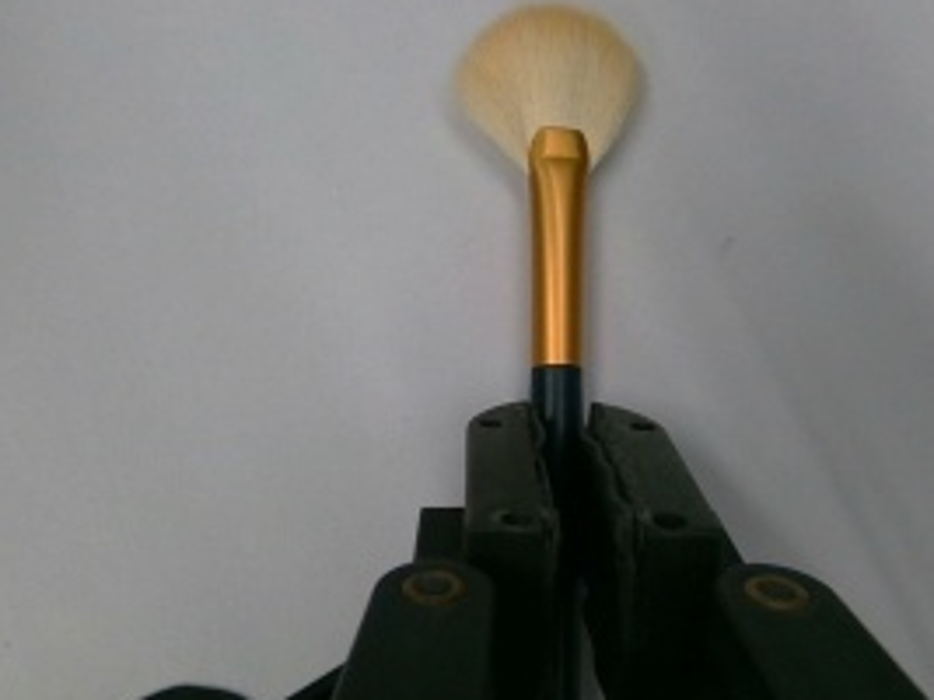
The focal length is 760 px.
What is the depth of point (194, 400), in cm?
11.2
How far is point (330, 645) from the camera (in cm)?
10.7
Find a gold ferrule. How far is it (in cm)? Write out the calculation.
Location: (557, 152)
Endpoints: (559, 131), (559, 362)
Size in the image = 362 - 131 = 231 px
Real size: about 2.8 cm
Depth = focal length * real size / size in the image = 760 * 2.8 / 231 = 9.2 cm
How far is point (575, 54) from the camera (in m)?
0.09
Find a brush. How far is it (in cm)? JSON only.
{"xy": [547, 71], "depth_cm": 9.4}
